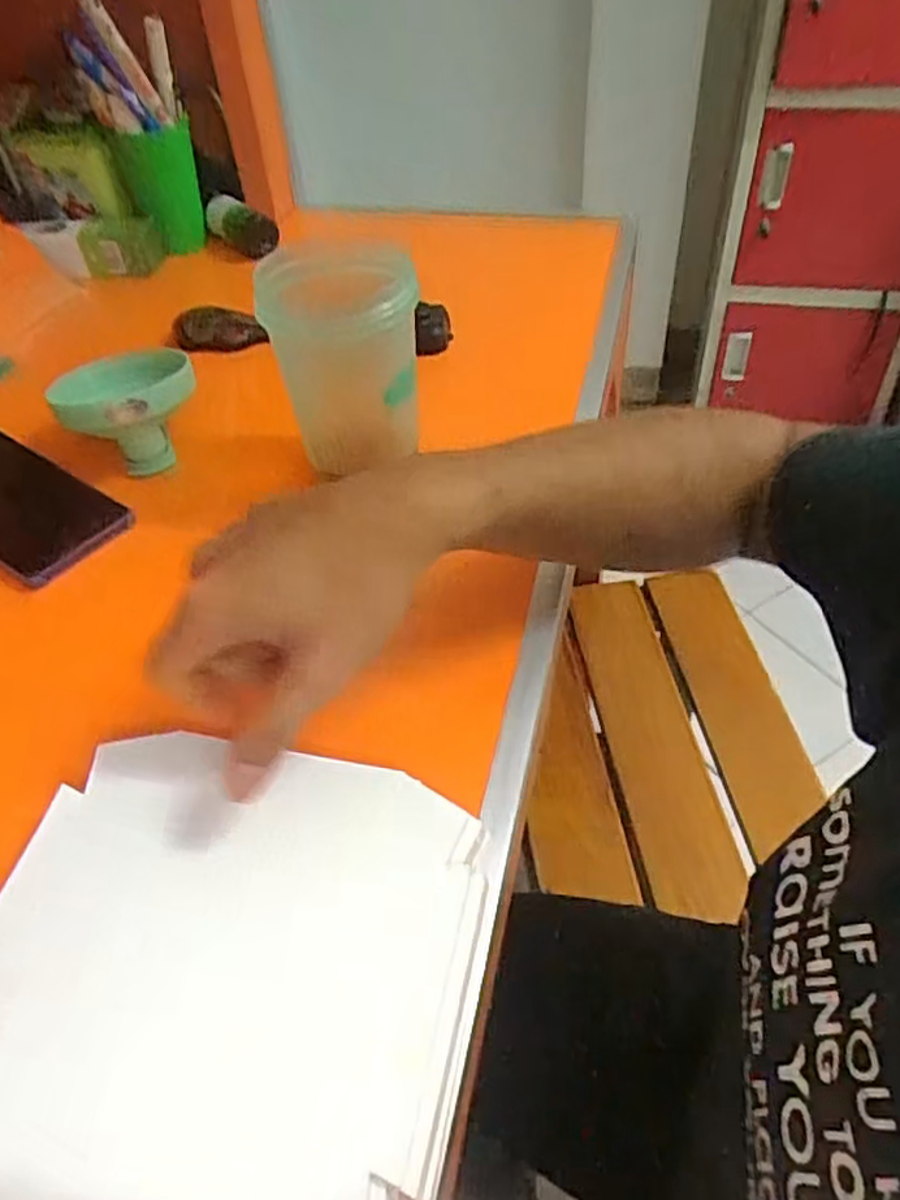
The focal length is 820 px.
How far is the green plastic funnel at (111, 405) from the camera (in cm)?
56.2
